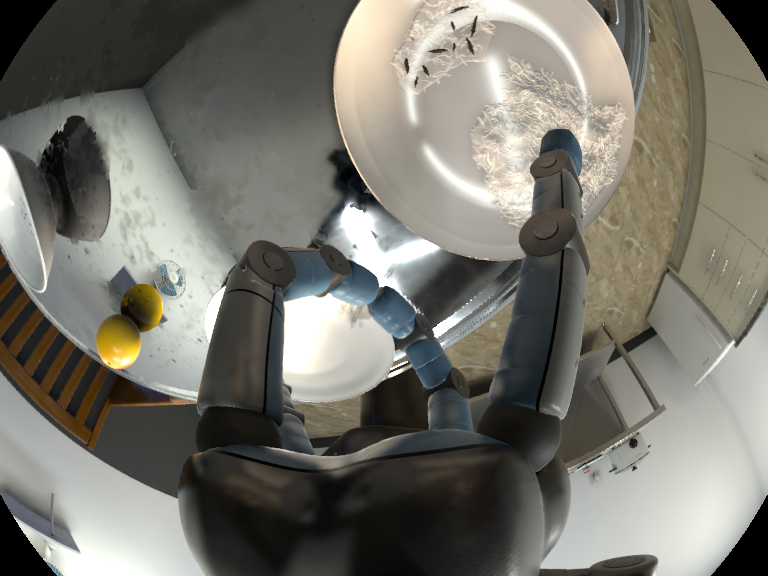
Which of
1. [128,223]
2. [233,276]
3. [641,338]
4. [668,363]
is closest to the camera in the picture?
[233,276]

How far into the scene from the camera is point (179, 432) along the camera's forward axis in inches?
43.28

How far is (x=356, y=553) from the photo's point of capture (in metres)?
0.02

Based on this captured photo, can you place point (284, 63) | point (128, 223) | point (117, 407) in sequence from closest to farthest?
point (284, 63)
point (128, 223)
point (117, 407)

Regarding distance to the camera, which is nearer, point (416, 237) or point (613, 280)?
point (416, 237)

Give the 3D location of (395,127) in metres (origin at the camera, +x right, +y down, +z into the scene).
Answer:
(0.007, -0.099, 0.141)

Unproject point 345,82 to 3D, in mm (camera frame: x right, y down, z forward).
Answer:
(-21, -113, 113)

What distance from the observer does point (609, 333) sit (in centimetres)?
141.1

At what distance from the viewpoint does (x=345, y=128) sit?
0.13 meters

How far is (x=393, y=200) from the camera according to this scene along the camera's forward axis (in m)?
0.16

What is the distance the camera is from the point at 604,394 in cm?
155.1

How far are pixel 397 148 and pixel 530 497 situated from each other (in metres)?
0.17

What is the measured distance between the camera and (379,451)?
31mm

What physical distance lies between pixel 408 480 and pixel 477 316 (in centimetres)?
24.8

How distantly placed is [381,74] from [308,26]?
2.45 inches

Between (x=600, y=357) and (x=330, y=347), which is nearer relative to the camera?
(x=330, y=347)

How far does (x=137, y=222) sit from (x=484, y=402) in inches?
73.04

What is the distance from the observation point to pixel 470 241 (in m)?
0.18

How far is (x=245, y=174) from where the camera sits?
0.16 m

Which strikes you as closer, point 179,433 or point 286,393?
point 286,393

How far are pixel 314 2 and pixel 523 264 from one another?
0.19m

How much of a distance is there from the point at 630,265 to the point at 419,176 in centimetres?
189.3

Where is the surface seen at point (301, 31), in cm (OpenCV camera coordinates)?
(-5.2, -16.0, 10.2)
